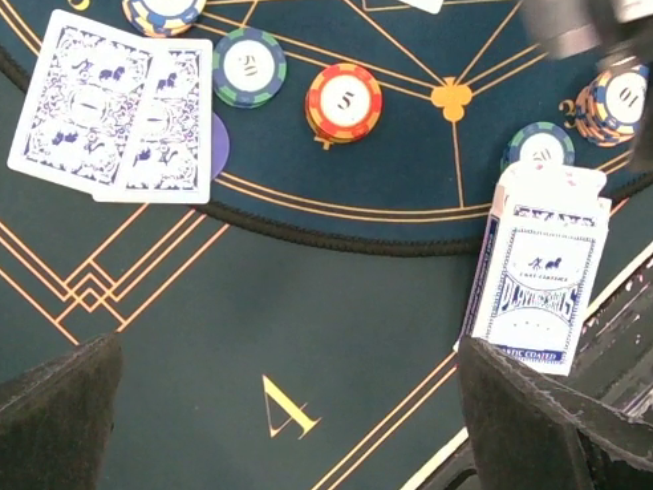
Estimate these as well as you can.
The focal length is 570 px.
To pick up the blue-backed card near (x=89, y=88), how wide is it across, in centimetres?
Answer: 5.8 centimetres
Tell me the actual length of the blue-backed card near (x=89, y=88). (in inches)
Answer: 3.5 inches
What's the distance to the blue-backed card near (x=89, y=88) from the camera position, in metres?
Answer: 0.304 metres
